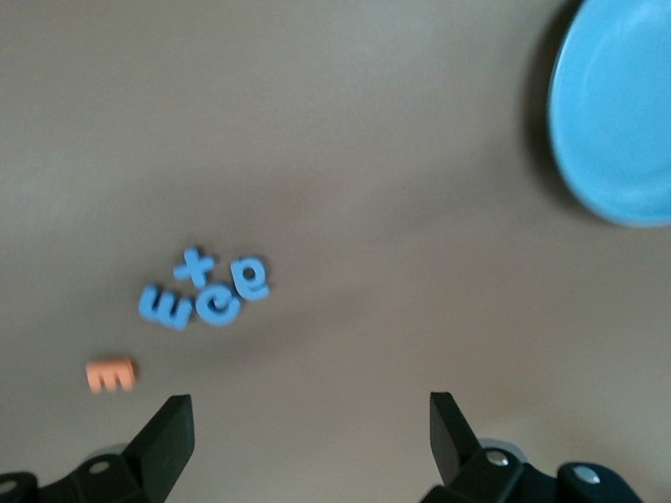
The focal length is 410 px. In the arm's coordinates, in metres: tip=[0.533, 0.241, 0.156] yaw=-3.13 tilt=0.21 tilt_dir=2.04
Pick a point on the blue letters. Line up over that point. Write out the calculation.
Blue letters: pixel (206, 290)
Going straight down, the gripper lands at: (302, 270)
Offset right in the image ~ -0.072 m
Offset up in the image ~ -0.010 m
Image right, in the arm's axes = (cos(yaw), sin(yaw)) = (cos(-3.13), sin(-3.13)) = (-1.000, -0.012)
Image up, in the arm's axes = (-sin(yaw), cos(yaw)) = (0.012, -1.000)
Move = offset right * image right + offset up * image up = -0.072 * (-1.000, -0.012) + (-0.010) * (0.012, -1.000) = (0.072, 0.011) m
Target = tip + move = (0.533, 0.241) + (0.072, 0.011) = (0.605, 0.252) m
Distance to move = sqrt(0.072**2 + 0.011**2) = 0.073 m
Lined up before moving (within 0.02 m)? 0.073 >= 0.02, so no
